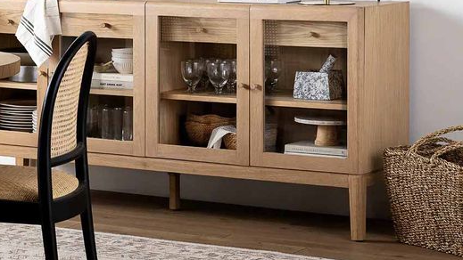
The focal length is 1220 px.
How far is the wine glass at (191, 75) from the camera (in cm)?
434.4
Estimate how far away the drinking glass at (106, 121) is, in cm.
447.3
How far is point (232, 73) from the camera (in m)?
4.258
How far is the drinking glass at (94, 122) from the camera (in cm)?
449.6
